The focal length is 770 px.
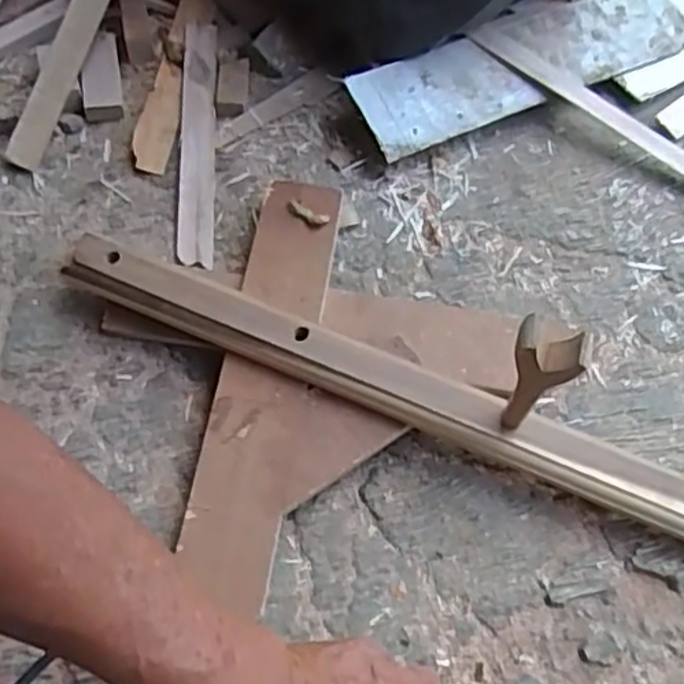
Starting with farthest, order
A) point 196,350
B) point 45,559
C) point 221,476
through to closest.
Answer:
1. point 196,350
2. point 221,476
3. point 45,559

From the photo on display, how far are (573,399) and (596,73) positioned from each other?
0.32 metres

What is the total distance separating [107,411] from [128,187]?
19.8 centimetres

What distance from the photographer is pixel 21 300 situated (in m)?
0.59

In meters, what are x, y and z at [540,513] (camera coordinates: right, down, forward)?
(0.135, 0.116, 0.529)

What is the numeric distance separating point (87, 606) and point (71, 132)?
466 millimetres

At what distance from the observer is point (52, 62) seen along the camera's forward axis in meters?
0.65

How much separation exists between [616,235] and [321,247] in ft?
0.80

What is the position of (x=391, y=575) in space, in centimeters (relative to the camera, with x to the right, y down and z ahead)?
(3.2, 15.3, 51.1)

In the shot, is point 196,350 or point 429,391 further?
point 196,350

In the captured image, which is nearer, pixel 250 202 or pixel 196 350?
pixel 196 350

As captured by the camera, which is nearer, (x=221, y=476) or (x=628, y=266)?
(x=221, y=476)

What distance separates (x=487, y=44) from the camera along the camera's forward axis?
0.67 metres

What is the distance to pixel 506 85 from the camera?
2.177ft

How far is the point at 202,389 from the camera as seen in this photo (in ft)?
1.87

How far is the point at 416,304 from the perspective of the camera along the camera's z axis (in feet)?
1.94

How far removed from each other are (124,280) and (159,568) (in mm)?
263

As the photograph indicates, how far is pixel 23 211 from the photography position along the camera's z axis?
0.62 metres

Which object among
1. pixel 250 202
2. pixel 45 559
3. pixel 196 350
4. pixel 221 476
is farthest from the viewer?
pixel 250 202

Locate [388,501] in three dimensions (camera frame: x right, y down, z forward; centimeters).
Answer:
(3.2, 10.9, 53.3)

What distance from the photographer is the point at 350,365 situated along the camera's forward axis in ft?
1.75

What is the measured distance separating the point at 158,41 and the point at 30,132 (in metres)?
0.15

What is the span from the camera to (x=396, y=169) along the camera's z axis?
0.65 metres
